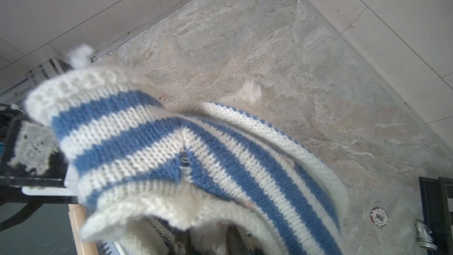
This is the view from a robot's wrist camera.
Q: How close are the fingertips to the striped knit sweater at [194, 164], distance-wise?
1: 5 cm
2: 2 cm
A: 1
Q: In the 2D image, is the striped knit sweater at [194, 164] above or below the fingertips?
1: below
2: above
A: 2
